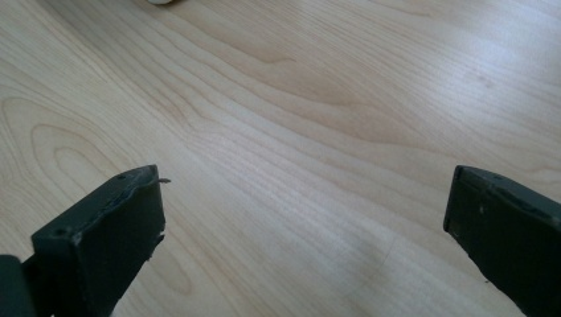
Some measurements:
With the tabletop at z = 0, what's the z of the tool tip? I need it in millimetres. The drop is 30 mm.
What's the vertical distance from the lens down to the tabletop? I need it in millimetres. The camera is at 134 mm.
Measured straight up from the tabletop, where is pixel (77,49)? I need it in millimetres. It's 0 mm up.
